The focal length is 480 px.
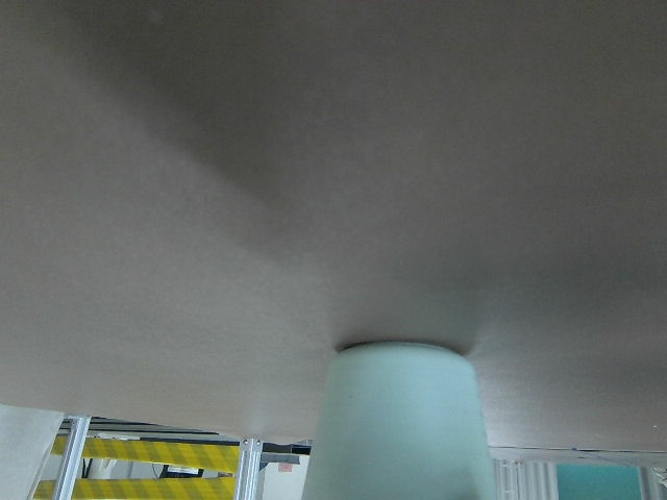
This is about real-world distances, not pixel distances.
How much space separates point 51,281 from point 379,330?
0.10m

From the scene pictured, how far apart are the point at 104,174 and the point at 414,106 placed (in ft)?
0.18

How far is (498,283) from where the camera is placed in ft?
0.38

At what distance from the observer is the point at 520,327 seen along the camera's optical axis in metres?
0.15

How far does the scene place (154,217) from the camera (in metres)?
0.10

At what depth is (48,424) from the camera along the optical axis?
112.4 cm

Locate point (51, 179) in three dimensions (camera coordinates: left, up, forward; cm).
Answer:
(5.0, 1.3, 8.6)

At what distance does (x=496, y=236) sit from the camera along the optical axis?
3.71 inches

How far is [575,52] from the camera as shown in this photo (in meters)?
0.05

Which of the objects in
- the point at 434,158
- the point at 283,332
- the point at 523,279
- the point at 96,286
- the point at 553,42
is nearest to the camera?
the point at 553,42

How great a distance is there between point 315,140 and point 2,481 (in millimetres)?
1306

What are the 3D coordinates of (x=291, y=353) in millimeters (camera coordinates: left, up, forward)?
(18, -43, 206)

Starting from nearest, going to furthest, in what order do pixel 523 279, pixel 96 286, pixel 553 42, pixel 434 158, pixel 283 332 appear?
pixel 553 42 < pixel 434 158 < pixel 523 279 < pixel 96 286 < pixel 283 332

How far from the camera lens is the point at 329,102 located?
0.208 ft

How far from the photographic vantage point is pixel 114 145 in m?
0.07

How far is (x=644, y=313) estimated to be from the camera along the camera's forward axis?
0.13 meters

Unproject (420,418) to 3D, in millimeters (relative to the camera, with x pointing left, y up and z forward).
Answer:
(-27, -52, 151)

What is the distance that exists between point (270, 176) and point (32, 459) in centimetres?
130.7

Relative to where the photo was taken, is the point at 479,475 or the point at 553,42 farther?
the point at 479,475

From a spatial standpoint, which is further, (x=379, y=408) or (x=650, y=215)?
(x=379, y=408)

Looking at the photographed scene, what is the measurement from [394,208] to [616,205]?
37 millimetres

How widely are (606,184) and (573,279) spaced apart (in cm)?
4.1

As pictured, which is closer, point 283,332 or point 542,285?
point 542,285
